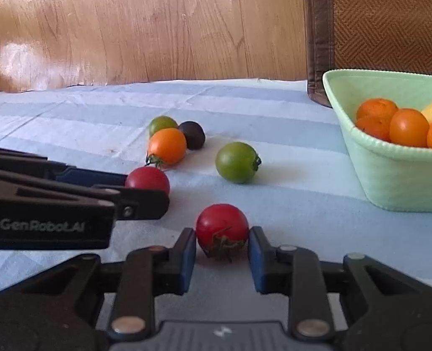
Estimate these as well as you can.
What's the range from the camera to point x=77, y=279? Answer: The camera is 7.4 cm from point x=77, y=279.
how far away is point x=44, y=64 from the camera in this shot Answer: Looks like 57.9 cm.
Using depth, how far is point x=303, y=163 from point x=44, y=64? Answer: Just about 60.3 cm.
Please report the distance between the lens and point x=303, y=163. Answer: Its depth is about 23.9 cm.
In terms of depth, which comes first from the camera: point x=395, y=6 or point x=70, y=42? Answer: Point x=395, y=6 is closest.
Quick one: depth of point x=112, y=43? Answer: That's 50.6 cm.
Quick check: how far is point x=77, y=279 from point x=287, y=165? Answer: They're about 19.3 cm apart.
